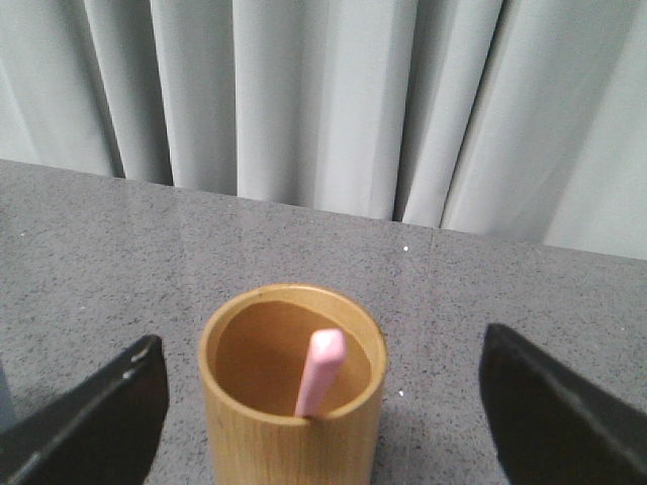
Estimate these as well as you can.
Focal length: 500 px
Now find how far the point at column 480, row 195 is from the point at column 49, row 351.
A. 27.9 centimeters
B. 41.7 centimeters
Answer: B
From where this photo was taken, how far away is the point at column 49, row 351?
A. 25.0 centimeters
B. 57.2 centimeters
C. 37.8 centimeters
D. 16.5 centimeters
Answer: C
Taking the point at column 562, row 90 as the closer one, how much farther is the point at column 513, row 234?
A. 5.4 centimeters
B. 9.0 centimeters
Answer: B
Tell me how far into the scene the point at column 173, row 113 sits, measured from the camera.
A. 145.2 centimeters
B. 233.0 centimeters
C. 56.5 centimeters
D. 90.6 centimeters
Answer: C
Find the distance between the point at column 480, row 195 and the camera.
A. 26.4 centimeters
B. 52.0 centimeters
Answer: B
